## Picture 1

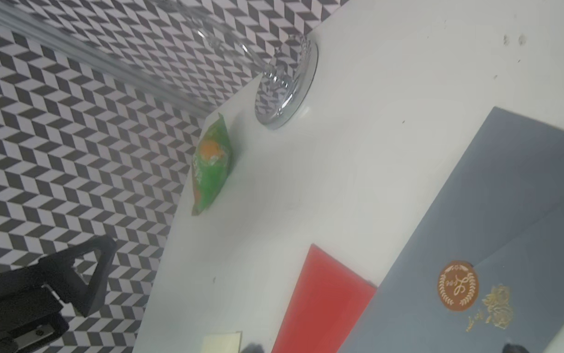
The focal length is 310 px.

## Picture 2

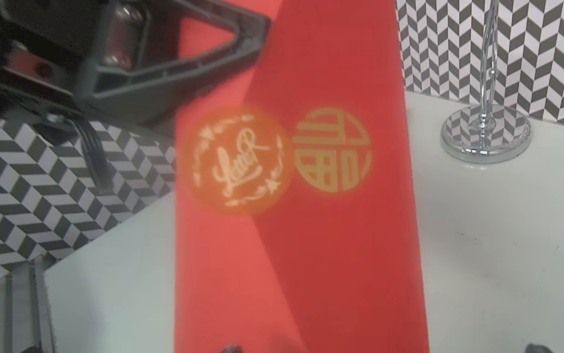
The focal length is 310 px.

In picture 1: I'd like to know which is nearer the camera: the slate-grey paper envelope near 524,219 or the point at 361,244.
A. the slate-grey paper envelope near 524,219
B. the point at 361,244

A

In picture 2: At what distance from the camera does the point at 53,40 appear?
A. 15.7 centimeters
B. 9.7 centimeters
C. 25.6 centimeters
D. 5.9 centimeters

A

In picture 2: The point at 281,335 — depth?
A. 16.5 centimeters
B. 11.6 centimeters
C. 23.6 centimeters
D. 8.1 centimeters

B

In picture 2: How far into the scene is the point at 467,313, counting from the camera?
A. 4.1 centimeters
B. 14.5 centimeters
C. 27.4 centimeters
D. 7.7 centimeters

C

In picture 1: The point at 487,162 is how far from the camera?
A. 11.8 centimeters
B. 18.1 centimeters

B

